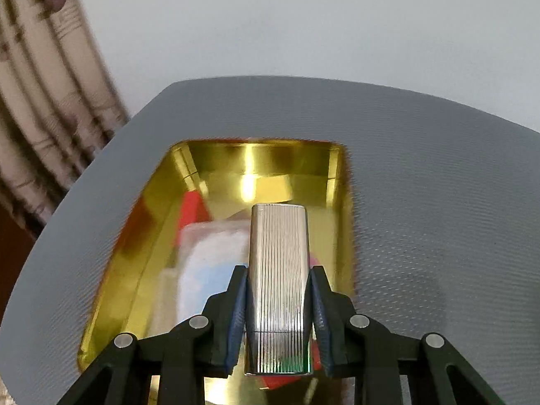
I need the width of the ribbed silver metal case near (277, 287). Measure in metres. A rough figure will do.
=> About 0.03 m across.
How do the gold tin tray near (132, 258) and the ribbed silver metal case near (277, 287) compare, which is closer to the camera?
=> Going with the ribbed silver metal case.
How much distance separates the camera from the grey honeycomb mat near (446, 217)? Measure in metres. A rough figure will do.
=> About 0.21 m from the camera.
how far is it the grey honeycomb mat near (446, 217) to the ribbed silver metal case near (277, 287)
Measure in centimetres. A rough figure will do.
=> Roughly 19 cm.
